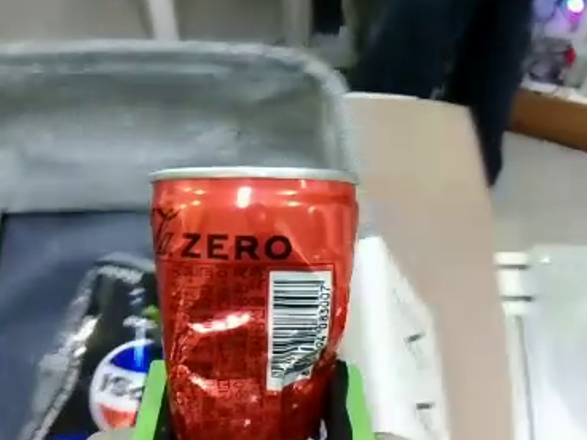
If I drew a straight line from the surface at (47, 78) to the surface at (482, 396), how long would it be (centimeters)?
28.7 centimeters
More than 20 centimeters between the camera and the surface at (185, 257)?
nope
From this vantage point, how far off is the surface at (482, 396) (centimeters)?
28.7 centimeters
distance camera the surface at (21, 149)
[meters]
0.309 meters
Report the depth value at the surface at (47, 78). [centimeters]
28.4 centimeters
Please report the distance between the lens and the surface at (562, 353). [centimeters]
40.8 centimeters
